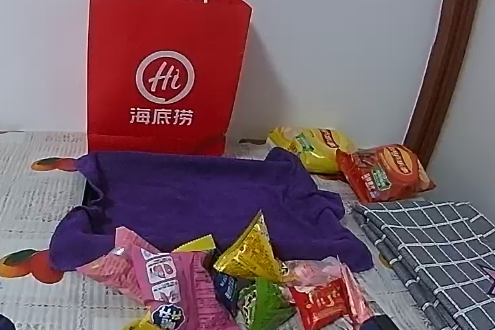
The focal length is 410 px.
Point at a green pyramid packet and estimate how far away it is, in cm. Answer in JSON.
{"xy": [262, 312], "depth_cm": 36.9}
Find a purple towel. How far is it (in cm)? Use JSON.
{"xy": [195, 198], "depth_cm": 59.1}
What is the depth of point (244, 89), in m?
0.743
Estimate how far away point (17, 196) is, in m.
0.546
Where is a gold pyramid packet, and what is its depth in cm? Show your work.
Pixel: (252, 255)
Edges: (236, 239), (282, 281)
Span in pixels = sqrt((282 - 236)^2 + (281 - 239)^2) = 62 px
Physical span ≈ 6.6 cm
Depth = focal length * physical span / span in pixels = 410 * 6.6 / 62 = 43.6 cm
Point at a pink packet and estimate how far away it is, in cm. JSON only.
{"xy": [179, 292], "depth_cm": 37.1}
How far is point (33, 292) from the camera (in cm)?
40.8
